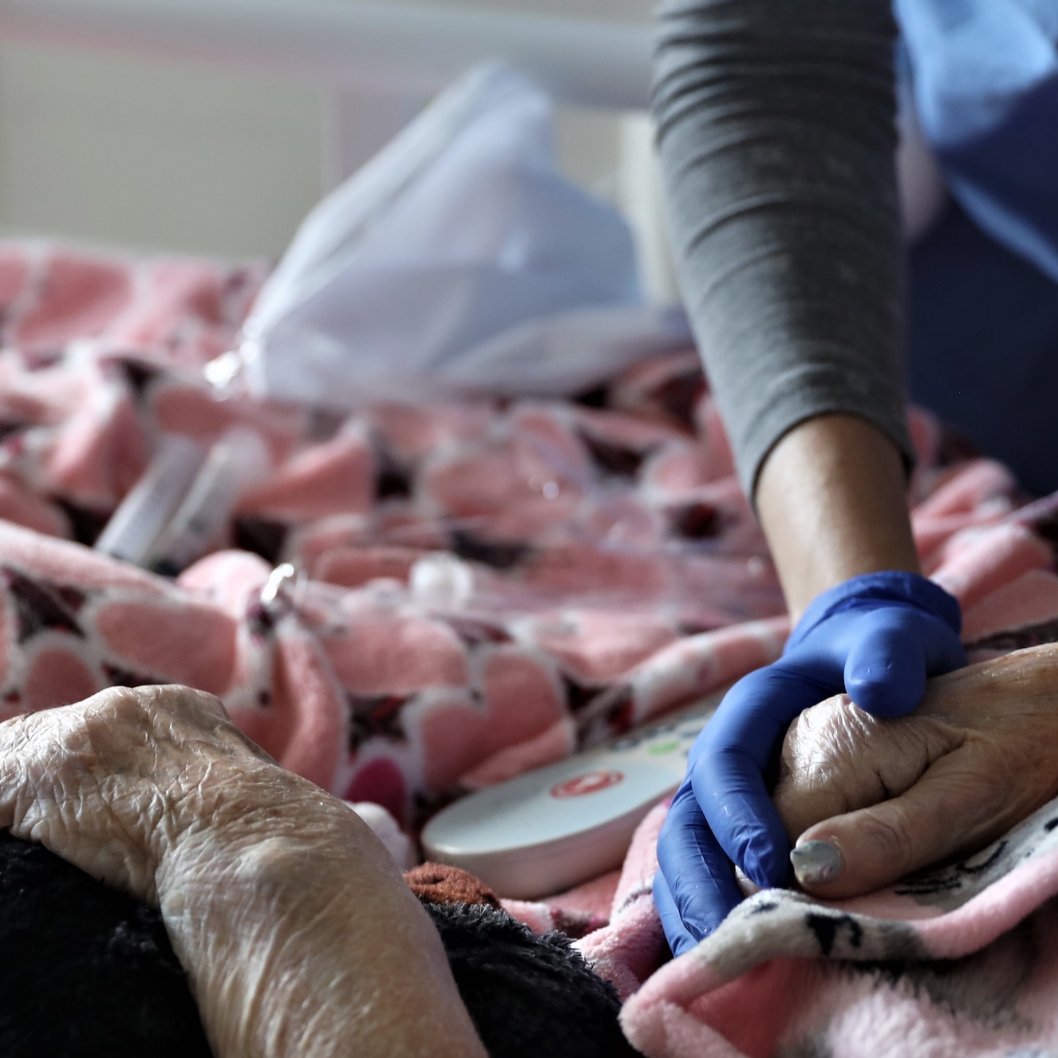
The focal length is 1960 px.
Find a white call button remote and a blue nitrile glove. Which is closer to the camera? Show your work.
White call button remote: at (566, 809), depth: about 78.4 cm
Blue nitrile glove: at (755, 721), depth: about 68.1 cm
Comparison: 68.1 < 78.4
Closer to the camera: blue nitrile glove
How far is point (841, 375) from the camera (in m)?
0.86
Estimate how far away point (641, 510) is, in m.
1.11
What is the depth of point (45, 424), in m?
1.09
